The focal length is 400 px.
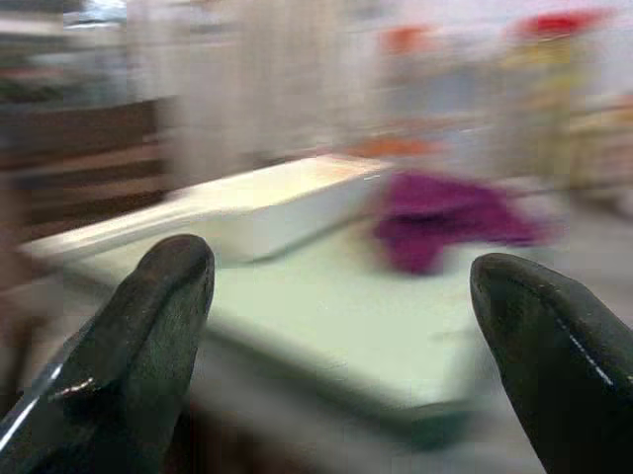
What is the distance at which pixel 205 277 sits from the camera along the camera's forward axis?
0.092 metres

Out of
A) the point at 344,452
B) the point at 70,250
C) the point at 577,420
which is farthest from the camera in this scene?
the point at 70,250

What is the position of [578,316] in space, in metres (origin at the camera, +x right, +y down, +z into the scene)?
(0.043, 0.014, 0.067)

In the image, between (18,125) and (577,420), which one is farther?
(18,125)

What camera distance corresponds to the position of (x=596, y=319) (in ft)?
0.217

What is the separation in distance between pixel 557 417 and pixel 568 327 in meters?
0.016

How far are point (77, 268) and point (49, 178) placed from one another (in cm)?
67.8

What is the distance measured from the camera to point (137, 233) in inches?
13.06

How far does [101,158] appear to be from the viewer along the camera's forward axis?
0.900m

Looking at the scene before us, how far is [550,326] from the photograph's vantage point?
0.071m

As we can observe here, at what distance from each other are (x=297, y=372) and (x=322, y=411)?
0.087 feet

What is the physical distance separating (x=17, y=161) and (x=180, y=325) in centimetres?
98.8

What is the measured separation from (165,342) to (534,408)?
6.9 centimetres

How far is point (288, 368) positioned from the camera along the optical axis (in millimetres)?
233

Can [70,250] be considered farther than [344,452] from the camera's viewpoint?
Yes

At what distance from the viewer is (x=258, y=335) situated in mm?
261

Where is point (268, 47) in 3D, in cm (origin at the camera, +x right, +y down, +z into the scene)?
(-11.2, -40.5, 86.6)

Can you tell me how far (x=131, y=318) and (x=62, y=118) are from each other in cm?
97.4

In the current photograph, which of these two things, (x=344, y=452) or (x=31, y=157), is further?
(x=31, y=157)

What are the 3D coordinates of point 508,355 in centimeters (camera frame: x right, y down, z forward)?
(4.0, 2.5, 8.4)

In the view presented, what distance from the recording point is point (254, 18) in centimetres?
86.0

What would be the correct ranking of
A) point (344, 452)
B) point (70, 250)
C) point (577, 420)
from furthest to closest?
point (70, 250) > point (344, 452) > point (577, 420)

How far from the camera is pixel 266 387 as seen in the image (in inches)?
8.86
